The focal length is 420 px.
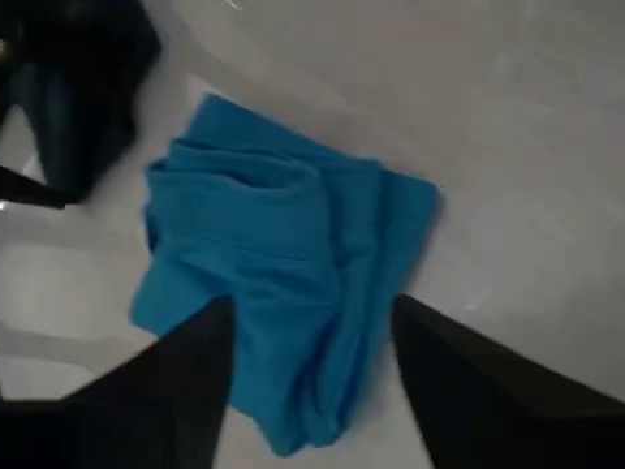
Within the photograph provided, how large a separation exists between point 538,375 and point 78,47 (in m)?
0.391

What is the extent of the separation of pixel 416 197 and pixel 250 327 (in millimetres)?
99

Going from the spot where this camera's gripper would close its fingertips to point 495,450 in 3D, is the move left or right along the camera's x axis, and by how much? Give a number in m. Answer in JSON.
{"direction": "right", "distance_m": 0.027}

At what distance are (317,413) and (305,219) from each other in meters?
0.089

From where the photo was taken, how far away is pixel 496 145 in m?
0.196

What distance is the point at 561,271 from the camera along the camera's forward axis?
0.574 feet

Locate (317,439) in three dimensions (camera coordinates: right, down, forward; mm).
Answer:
(2, 94, 194)

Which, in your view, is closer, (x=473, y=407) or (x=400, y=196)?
(x=473, y=407)

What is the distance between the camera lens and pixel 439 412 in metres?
0.083

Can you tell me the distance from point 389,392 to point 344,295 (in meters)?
0.051

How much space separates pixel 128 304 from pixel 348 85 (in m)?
0.228

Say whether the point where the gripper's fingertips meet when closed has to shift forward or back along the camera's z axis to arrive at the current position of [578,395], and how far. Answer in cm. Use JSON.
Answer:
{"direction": "back", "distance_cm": 4.8}

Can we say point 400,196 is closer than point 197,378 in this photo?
No

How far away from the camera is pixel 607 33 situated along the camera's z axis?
0.590ft

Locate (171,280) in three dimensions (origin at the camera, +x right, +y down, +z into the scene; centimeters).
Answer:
(-7.9, 2.6, 22.8)

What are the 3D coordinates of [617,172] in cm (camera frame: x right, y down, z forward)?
(11.6, -2.4, 17.1)

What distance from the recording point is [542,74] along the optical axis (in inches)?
7.49

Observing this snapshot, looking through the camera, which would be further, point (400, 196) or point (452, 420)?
point (400, 196)

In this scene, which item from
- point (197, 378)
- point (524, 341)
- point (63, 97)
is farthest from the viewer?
point (63, 97)

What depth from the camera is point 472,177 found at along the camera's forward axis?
19.9 centimetres

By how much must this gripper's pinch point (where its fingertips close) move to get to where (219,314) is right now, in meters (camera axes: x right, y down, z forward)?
(-0.021, -0.002, -0.022)

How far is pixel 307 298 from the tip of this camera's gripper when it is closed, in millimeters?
86

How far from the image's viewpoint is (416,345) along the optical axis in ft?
0.303

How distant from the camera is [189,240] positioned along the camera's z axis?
215 mm

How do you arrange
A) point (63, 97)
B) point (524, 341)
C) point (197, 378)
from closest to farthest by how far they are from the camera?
point (197, 378) < point (524, 341) < point (63, 97)

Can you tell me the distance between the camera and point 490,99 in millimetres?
200

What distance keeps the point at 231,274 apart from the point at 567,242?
0.144 metres
